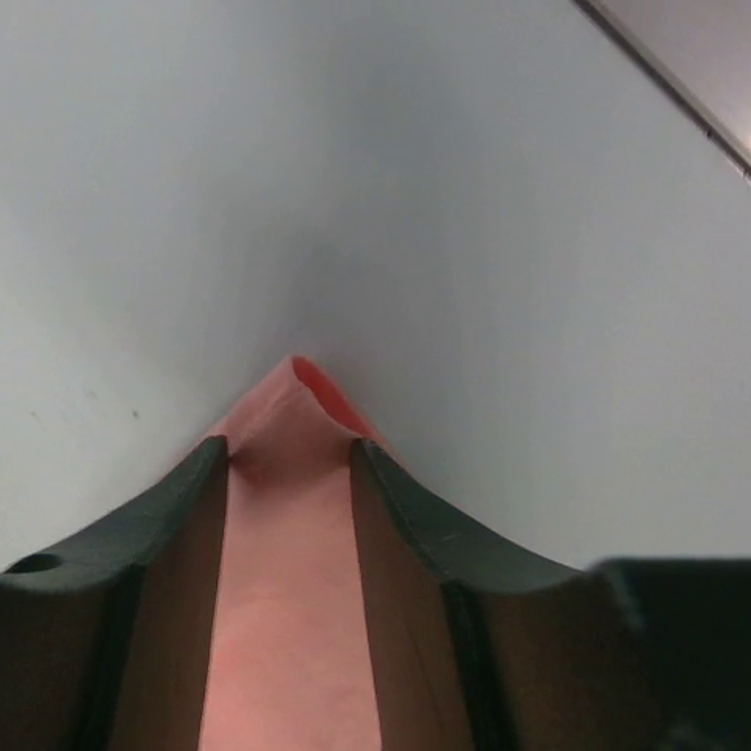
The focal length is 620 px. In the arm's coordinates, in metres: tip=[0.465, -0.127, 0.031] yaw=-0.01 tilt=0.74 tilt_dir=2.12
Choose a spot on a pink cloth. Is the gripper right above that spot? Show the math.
Pink cloth: at (291, 676)
Going straight down, the gripper lands at: (303, 433)
Gap right in the image ≈ -0.008 m
Gap up in the image ≈ -0.085 m
Image right, in the arm's axes = (cos(yaw), sin(yaw)) = (cos(-0.01), sin(-0.01)) = (1.000, -0.010)
Image up, in the arm's axes = (-sin(yaw), cos(yaw)) = (0.010, 1.000)
Move = gap right * image right + gap up * image up = -0.008 * (1.000, -0.010) + (-0.085) * (0.010, 1.000) = (-0.009, -0.085) m
New position = tip + move = (0.465, -0.127) + (-0.009, -0.085) = (0.456, -0.212) m
Distance to move = sqrt((-0.009)^2 + (-0.085)^2) = 0.085 m
Lined up (within 0.02 m)? 0.085 >= 0.02, so no
